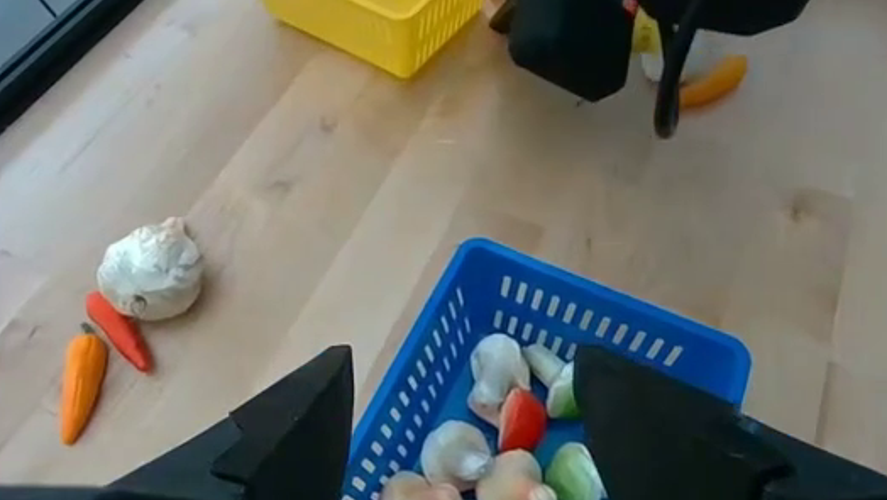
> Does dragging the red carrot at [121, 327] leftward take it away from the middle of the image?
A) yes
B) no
A
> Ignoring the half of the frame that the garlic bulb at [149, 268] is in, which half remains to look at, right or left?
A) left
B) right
B
